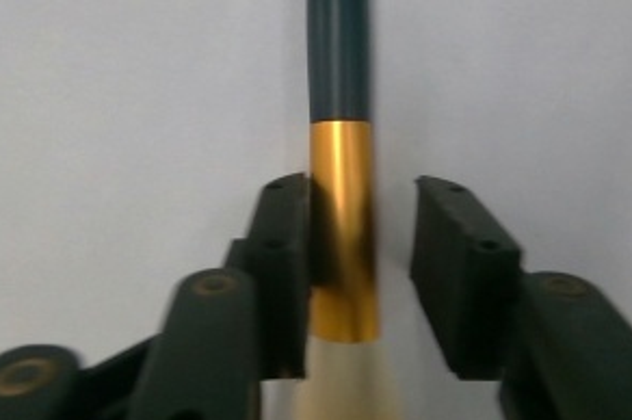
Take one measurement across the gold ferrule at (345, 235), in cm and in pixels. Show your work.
Actual size: about 4.2 cm
Opposite edges: (345, 122), (345, 340)
Size in the image = 340 - 122 = 218 px
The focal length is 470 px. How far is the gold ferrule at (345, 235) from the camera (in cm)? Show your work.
Distance from the camera = focal length * actual size / size in the image = 470 * 4.2 / 218 = 9.1 cm
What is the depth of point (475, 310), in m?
0.076
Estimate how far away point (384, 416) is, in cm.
9.4
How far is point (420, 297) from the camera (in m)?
0.095
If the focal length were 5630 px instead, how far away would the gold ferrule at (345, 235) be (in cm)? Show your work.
Distance from the camera = focal length * actual size / size in the image = 5630 * 4.2 / 218 = 108.5 cm
